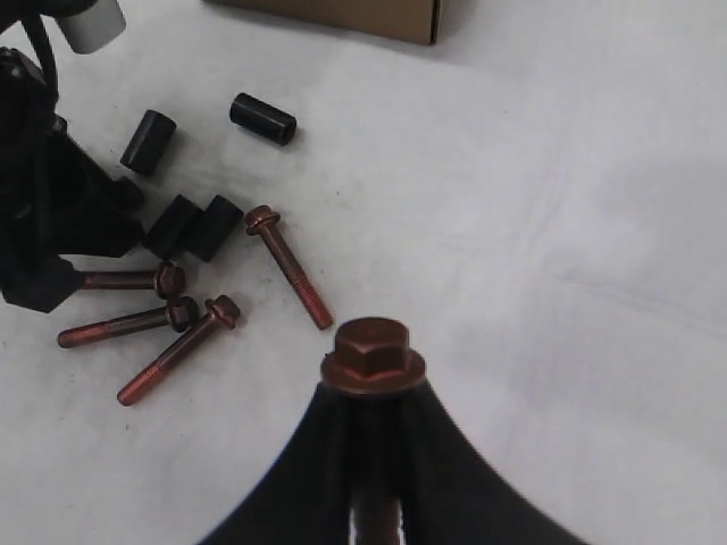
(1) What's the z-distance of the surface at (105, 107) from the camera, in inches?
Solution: About 12.6 inches.
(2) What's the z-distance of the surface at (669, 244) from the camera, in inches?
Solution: About 10.6 inches.
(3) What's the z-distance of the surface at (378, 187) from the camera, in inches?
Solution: About 11.7 inches.
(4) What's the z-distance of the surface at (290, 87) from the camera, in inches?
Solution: About 12.3 inches.
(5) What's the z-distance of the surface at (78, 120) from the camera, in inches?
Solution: About 12.5 inches.
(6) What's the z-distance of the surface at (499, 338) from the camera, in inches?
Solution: About 10.7 inches.
